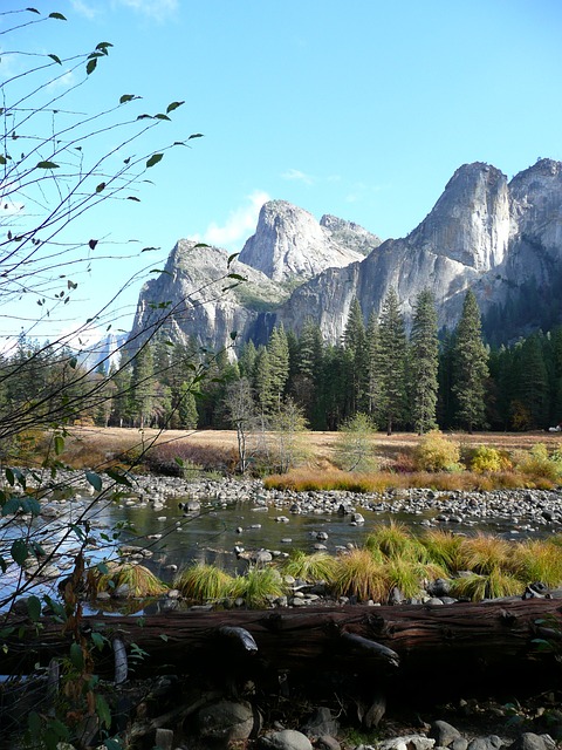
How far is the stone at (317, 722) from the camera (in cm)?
375.9
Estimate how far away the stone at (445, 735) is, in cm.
358.5
